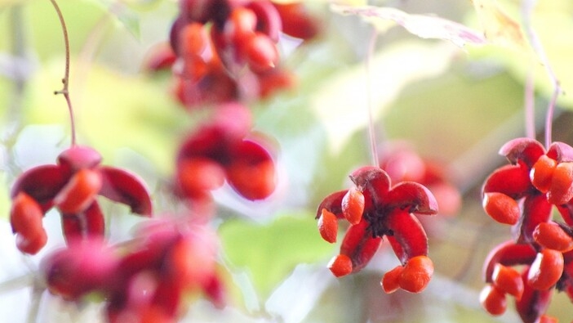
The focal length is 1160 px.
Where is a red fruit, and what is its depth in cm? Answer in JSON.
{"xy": [79, 191], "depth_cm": 15.3}
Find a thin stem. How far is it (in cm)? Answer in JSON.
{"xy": [370, 97], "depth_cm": 16.0}
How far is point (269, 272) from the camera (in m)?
0.230
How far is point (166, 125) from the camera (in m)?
0.256
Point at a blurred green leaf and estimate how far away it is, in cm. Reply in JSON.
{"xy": [273, 248], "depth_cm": 22.4}
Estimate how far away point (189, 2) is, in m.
0.164
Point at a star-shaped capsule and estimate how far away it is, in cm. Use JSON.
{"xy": [72, 196], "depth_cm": 15.3}
